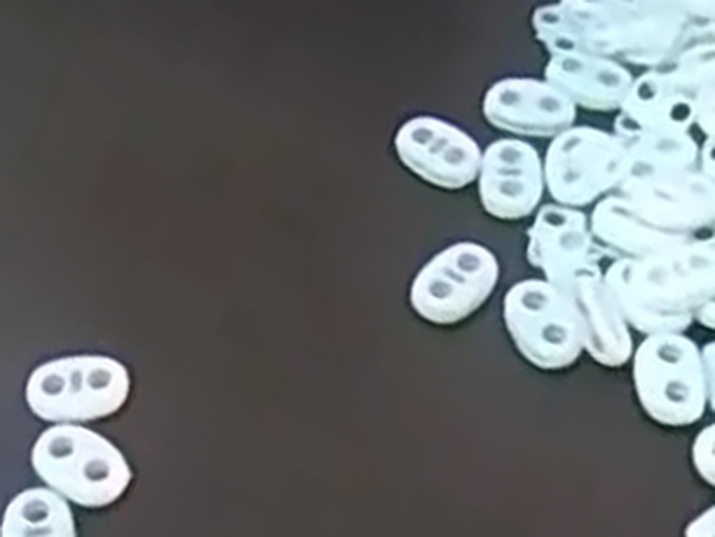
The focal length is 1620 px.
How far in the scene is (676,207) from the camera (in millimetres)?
381

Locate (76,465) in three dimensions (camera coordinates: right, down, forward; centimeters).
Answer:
(-6.1, 4.2, 34.5)

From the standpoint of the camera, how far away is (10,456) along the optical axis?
34.8 cm

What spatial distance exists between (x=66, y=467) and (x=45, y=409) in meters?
0.016

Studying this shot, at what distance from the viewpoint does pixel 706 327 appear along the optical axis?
366 mm

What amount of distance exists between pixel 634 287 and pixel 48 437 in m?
0.136

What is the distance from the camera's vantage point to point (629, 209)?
382mm

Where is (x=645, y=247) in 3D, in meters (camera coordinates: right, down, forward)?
(0.066, -0.005, 0.376)

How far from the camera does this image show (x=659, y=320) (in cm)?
36.7

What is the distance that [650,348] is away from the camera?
364mm

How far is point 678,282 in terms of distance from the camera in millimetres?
369

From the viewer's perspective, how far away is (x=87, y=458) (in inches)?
13.61

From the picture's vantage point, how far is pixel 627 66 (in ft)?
1.361

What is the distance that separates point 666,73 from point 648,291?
69 mm

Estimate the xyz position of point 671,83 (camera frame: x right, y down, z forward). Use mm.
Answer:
(78, -46, 409)
